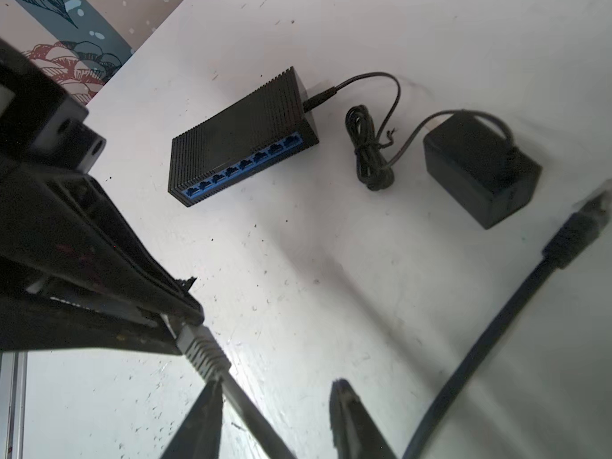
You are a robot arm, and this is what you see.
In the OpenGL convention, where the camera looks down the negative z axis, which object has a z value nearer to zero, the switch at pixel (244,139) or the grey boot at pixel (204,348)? the grey boot
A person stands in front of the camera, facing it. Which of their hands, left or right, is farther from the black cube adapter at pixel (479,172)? right
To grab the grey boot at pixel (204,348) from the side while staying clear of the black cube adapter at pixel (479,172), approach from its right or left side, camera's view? left
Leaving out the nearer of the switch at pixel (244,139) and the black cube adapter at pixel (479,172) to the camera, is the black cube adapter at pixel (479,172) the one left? no
